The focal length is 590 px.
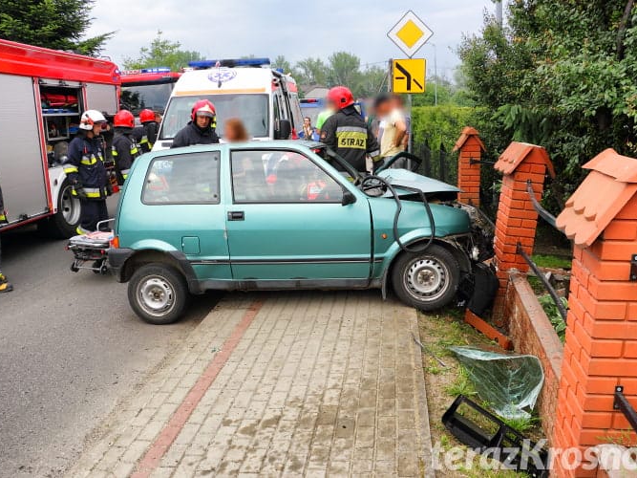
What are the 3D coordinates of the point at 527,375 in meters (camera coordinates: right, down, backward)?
(1.40, 0.91, -3.95)

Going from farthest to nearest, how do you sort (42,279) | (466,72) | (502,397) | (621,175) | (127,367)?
(466,72)
(42,279)
(127,367)
(502,397)
(621,175)

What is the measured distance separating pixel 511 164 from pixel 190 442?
3.56 meters

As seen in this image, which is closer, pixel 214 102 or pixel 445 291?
pixel 445 291

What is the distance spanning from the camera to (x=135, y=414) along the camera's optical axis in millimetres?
4114

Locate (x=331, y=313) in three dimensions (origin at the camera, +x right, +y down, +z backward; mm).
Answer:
(132, 730, -5858)

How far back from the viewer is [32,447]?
395 cm

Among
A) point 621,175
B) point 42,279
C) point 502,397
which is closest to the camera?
point 621,175

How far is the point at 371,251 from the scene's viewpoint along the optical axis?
18.8 feet

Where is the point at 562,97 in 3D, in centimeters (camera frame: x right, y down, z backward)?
(230, -133, -558)

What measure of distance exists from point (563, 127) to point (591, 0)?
1377mm

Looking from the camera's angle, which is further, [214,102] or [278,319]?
[214,102]

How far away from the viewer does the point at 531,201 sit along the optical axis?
189 inches

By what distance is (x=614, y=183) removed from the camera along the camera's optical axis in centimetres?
241

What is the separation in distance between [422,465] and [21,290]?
606 cm

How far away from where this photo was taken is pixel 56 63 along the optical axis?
10.1 m

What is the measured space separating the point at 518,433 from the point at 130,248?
13.3 feet

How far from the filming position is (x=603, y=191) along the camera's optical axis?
249 centimetres

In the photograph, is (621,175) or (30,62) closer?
(621,175)

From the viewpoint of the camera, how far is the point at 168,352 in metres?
5.44

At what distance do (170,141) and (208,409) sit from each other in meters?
6.22

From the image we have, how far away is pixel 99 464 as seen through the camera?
3568 mm

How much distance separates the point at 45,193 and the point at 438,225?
22.5 ft
